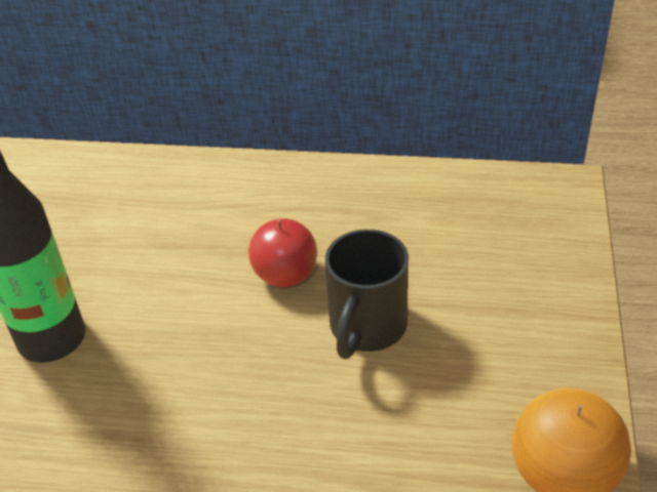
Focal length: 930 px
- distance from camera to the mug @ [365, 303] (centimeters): 72.8
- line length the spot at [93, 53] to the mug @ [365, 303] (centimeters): 56.9
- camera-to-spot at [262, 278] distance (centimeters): 80.8
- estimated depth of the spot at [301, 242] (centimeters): 79.5
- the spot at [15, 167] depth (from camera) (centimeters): 96.8
